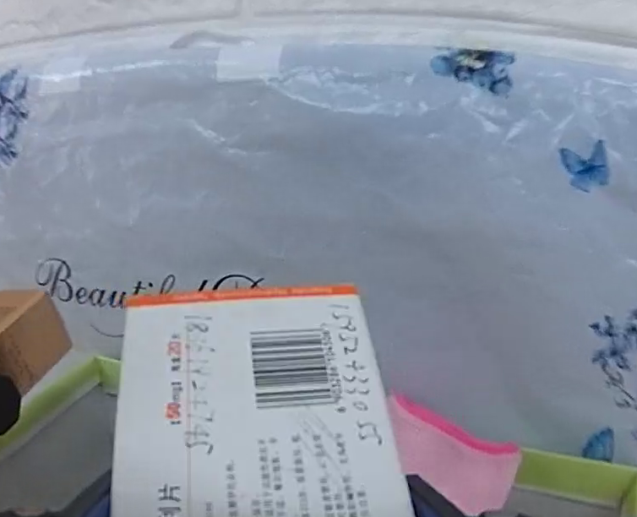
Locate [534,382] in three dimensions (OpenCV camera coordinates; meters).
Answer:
(0.091, 0.049, 0.248)

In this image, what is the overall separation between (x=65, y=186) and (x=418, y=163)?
7.18 inches

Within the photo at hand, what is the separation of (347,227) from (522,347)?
87 mm

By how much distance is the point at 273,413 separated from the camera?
0.434 ft

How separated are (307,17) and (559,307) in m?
0.163

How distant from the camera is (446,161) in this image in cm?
23.8

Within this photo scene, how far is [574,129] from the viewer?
218 millimetres

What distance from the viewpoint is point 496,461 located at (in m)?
0.239

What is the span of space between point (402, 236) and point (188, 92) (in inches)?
4.44

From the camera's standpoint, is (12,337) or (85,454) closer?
(12,337)

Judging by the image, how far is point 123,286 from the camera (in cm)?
31.3

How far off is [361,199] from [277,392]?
0.133 metres

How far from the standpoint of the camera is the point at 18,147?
31.3 centimetres

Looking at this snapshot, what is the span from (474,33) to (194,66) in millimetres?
121

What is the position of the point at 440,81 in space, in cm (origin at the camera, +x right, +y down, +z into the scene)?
(4.7, -6.8, 23.2)

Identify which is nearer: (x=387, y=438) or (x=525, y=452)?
(x=387, y=438)

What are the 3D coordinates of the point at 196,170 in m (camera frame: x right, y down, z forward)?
(-0.054, -0.040, 0.278)

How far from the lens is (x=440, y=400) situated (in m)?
0.265

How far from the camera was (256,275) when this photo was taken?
0.282m

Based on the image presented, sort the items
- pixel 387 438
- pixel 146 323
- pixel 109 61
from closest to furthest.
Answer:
pixel 387 438
pixel 146 323
pixel 109 61

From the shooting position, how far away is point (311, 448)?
4.95 inches

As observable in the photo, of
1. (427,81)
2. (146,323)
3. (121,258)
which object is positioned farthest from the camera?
(121,258)
